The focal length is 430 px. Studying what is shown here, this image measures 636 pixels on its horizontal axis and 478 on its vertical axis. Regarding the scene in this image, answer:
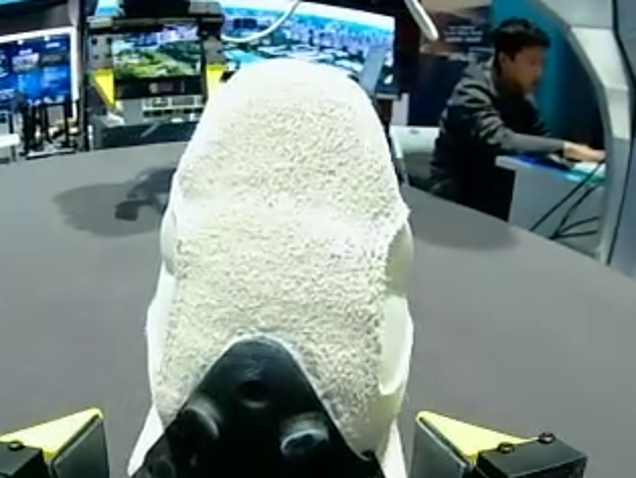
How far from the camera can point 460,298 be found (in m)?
0.27

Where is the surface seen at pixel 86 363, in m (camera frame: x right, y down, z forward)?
(-0.110, 0.059, 0.177)

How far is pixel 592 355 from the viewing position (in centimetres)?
20.7

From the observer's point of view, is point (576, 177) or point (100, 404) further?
point (576, 177)

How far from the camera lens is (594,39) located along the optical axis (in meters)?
0.50

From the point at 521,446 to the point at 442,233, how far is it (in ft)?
1.12

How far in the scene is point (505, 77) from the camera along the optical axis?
1391 mm

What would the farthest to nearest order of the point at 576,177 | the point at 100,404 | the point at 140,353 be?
the point at 576,177, the point at 140,353, the point at 100,404

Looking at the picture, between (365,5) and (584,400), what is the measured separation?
337.7 centimetres

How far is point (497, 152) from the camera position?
1305mm

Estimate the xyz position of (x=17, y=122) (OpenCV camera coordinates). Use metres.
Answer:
(-3.729, -1.550, 4.292)

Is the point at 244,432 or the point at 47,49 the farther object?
the point at 47,49

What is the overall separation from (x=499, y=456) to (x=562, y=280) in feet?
0.97

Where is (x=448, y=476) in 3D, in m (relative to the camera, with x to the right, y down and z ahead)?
(0.027, 0.046, 0.072)

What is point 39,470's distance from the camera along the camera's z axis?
59mm

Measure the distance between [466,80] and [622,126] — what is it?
0.96m

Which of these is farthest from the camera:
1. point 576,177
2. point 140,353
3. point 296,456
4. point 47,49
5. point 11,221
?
point 47,49

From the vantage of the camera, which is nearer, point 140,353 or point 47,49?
point 140,353

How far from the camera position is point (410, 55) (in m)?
4.75

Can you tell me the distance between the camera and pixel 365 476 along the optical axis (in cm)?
9.7

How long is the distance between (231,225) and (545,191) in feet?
3.90

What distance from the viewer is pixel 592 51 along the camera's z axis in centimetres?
52.3

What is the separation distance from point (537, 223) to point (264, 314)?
120.9 cm
